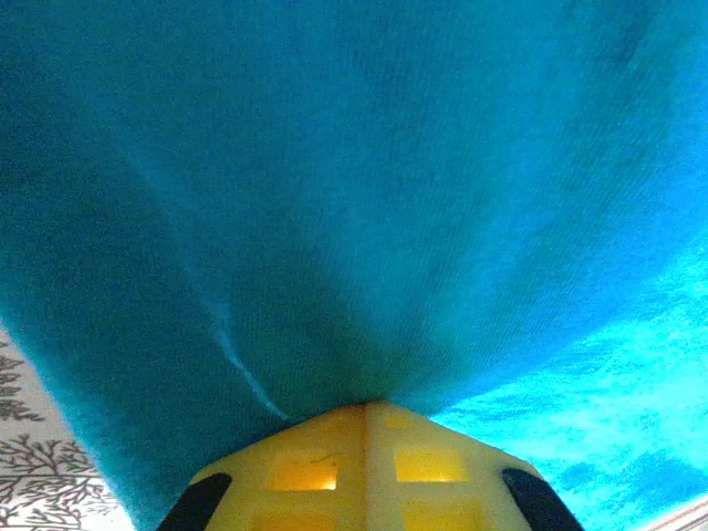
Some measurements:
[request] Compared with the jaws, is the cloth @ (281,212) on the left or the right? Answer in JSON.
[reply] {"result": "left"}
